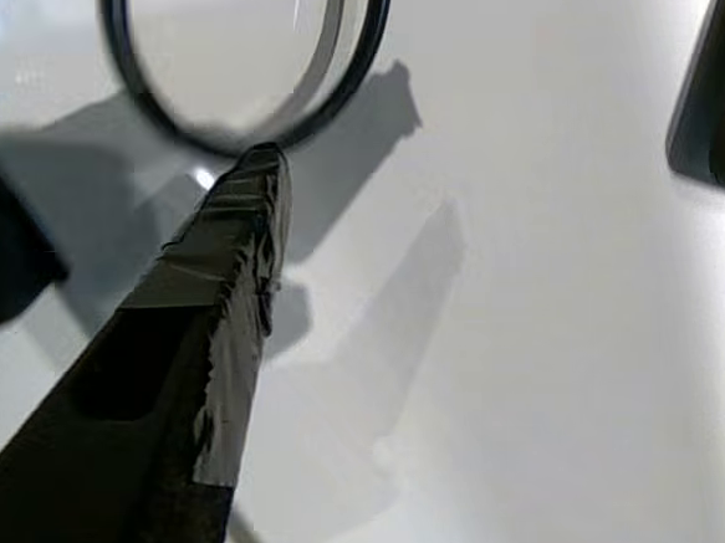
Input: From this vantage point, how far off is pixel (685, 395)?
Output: about 12.4 inches
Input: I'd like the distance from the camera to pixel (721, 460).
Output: about 13.5 inches
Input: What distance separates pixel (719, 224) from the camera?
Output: about 11.5 inches
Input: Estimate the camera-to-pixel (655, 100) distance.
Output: about 10.1 inches
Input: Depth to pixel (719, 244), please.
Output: about 11.6 inches
